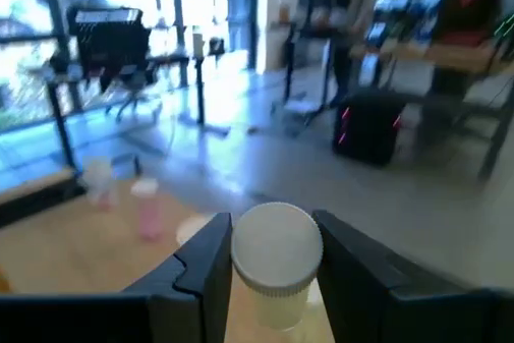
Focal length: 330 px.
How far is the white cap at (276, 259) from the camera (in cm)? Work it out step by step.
Physical span: about 2.5 cm
Edges: (276, 203), (276, 295)
Span in the image = 295 - 203 = 92 px
Distance from the camera = focal length * physical span / span in the image = 330 * 2.5 / 92 = 9.0 cm
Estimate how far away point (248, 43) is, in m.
4.734
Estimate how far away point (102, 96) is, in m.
3.520
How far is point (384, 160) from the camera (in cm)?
263.8
